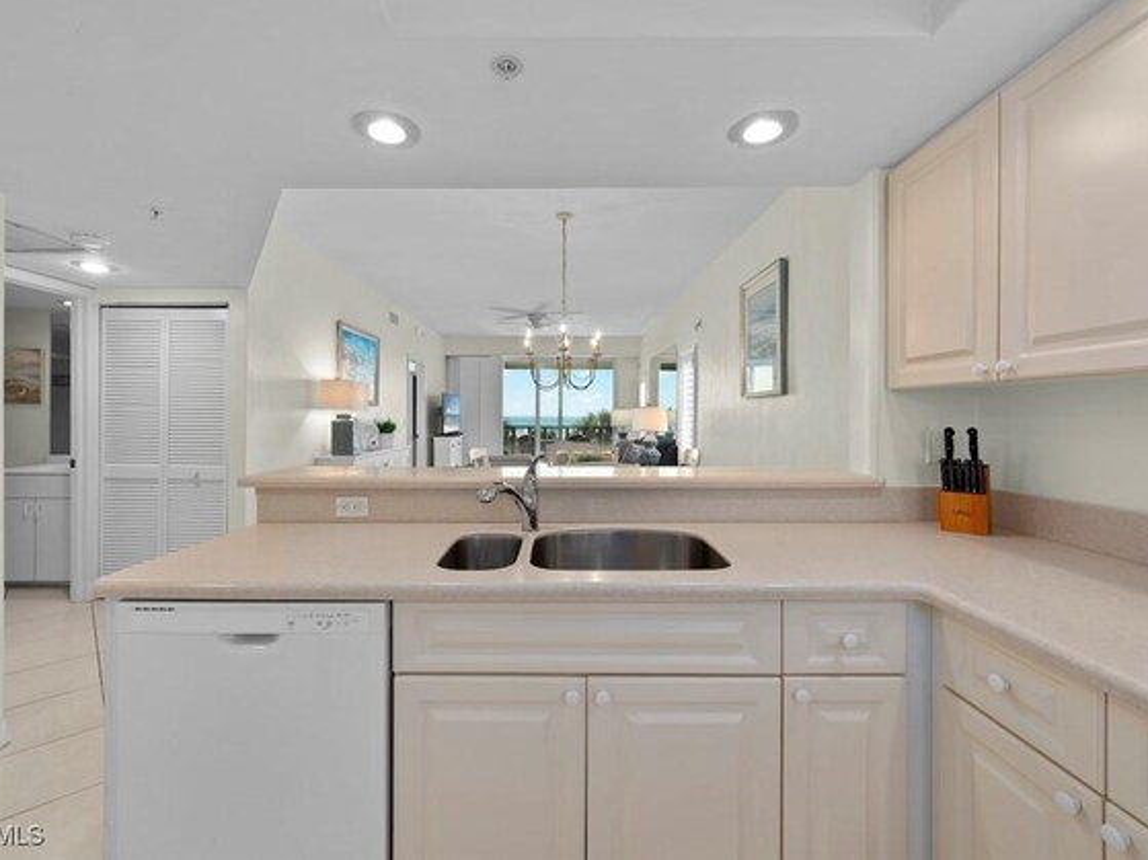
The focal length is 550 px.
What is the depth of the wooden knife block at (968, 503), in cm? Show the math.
Edge pixels: (980, 463), (980, 536)
Physical size: about 22.1 cm
Size in pixels = 536 - 463 = 73 px
Distance = focal length * physical size / size in pixels = 550 * 22.1 / 73 = 166.5 cm
